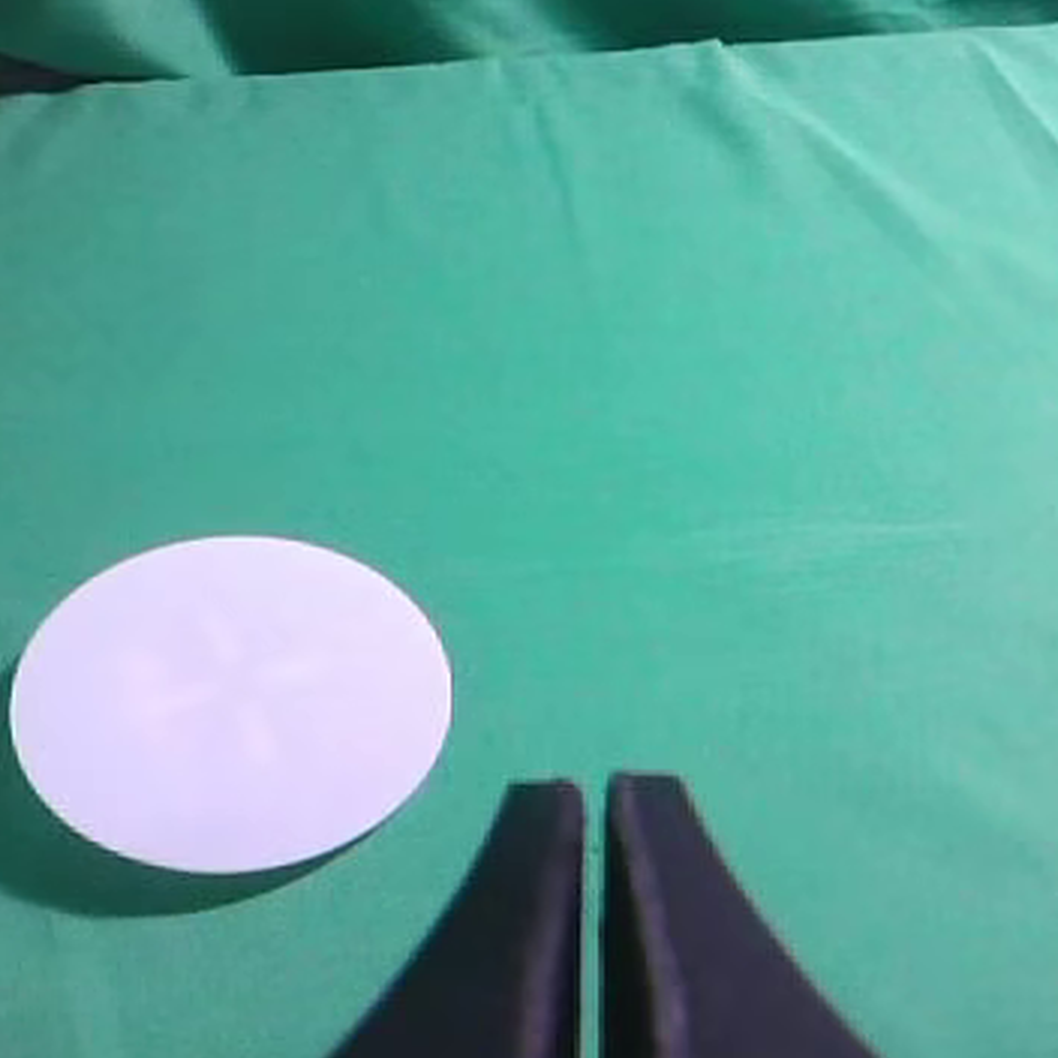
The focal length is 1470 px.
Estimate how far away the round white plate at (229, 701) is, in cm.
39.1
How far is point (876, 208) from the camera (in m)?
0.615
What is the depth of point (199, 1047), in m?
0.339
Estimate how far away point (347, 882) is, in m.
0.372
